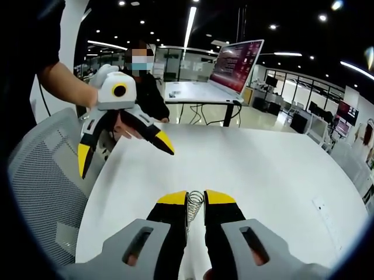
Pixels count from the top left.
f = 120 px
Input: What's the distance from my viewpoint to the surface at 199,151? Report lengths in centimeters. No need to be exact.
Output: about 37 cm
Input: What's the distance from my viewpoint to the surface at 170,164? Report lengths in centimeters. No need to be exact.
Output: about 31 cm
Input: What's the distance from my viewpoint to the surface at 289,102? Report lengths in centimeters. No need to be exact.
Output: about 423 cm
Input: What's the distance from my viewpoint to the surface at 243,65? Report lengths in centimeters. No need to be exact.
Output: about 36 cm
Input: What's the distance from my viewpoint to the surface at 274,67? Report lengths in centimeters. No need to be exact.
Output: about 448 cm
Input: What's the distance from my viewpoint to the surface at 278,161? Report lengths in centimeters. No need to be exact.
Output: about 36 cm
